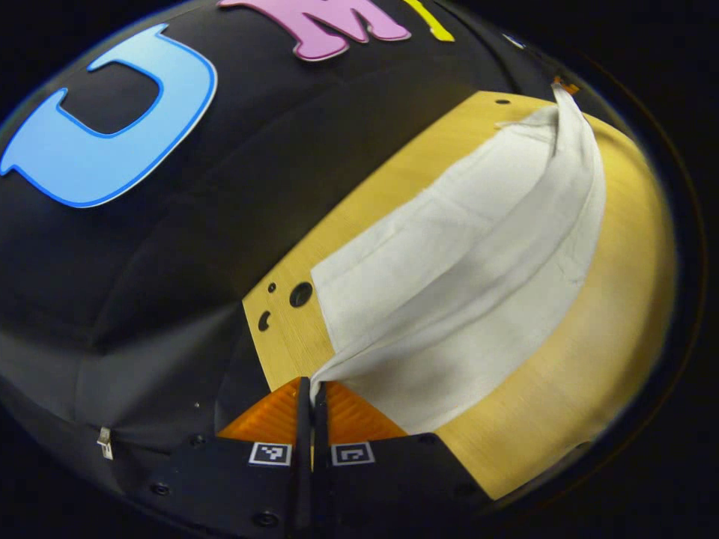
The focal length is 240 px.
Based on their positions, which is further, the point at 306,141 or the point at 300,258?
the point at 300,258

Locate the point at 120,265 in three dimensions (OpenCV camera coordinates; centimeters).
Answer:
(-36.5, -1.2, 23.2)

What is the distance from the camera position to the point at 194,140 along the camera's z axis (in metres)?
0.220

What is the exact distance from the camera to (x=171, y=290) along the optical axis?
1.090 feet

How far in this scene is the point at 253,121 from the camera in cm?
26.0

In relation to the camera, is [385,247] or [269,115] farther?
[385,247]

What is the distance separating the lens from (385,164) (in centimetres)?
50.9

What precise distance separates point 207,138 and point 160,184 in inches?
3.88

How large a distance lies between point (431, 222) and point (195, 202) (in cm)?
37.3

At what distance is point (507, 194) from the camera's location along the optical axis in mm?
332

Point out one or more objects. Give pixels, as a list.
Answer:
- trousers (463, 299)
- counter (583, 374)

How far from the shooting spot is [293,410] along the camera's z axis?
92mm

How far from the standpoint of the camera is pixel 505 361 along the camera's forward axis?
0.218 meters

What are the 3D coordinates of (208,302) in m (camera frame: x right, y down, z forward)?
(-0.303, 0.075, 0.413)

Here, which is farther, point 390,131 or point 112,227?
point 390,131

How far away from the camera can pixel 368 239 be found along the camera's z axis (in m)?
0.421

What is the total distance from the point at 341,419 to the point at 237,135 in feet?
1.239

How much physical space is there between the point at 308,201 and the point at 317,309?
23.2 centimetres
